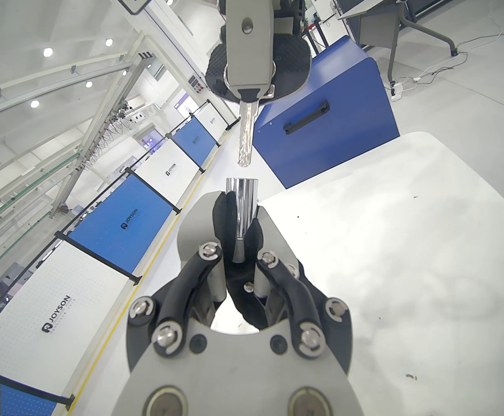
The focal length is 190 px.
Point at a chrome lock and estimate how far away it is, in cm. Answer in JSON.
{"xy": [240, 205], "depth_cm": 10.7}
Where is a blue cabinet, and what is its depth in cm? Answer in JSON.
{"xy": [328, 117], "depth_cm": 54.6}
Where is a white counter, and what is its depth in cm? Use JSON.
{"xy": [394, 244], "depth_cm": 32.6}
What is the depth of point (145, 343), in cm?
6.1
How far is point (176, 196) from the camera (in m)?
3.907
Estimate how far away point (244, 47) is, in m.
0.085
